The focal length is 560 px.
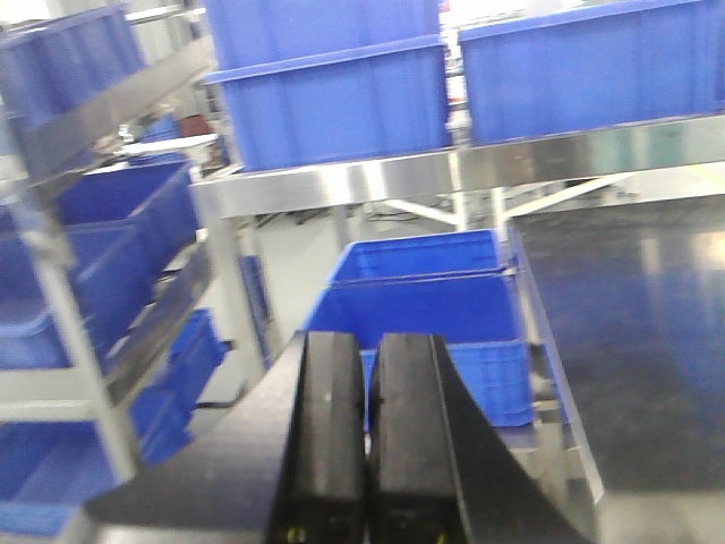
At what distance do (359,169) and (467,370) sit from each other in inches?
16.26

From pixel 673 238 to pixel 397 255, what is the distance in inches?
38.69

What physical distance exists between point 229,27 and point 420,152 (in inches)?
12.96

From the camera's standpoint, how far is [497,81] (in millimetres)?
789

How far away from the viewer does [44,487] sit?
1.35 meters

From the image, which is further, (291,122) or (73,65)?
(73,65)

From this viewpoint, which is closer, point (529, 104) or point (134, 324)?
point (529, 104)

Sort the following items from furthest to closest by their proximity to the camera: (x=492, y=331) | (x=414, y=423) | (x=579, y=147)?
(x=492, y=331)
(x=579, y=147)
(x=414, y=423)

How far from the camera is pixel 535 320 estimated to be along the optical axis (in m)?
0.53

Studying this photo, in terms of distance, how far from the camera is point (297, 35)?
803 mm

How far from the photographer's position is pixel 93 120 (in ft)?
3.35

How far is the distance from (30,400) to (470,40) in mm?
1019

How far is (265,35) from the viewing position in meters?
0.81

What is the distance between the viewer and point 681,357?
0.41 metres

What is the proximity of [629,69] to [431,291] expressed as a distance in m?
0.66

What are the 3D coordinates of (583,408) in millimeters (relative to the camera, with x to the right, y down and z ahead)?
(157, 110, 380)

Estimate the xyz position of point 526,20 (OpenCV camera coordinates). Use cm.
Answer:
(22.6, -29.1, 72.9)

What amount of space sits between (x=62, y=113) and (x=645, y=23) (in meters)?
0.91

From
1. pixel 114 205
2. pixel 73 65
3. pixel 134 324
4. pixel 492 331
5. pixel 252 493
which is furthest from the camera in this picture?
pixel 114 205

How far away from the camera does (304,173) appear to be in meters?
0.81

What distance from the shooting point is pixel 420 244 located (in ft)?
5.08

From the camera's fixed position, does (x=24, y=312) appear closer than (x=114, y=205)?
Yes

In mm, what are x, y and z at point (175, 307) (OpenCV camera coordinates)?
(-387, 136, 1235)
